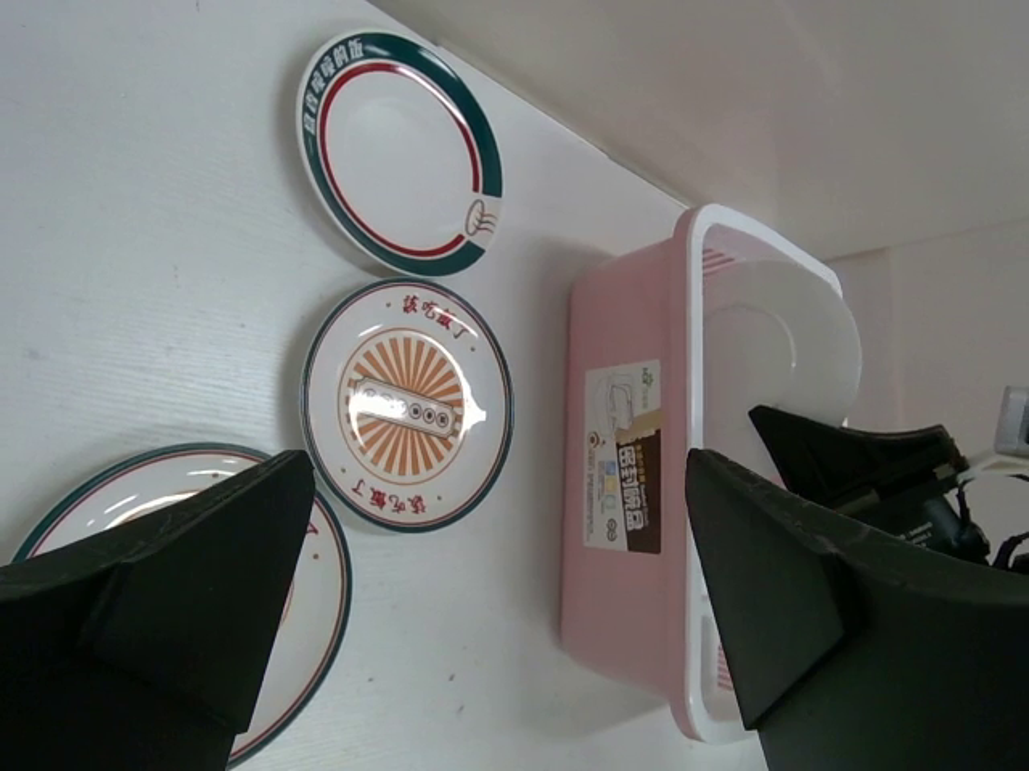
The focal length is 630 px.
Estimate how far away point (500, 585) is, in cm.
50.7
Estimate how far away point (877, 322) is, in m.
0.858
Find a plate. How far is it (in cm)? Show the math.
Pixel: (397, 145)
Edge pixels: (343, 38), (459, 270)
Apparent span = √((459 - 343)² + (270 - 38)²) = 259 px
Real span ≈ 17.5 cm
Distance = focal length · real span / apparent span = 630 · 17.5 / 259 = 42.6 cm
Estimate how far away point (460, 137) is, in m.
0.498
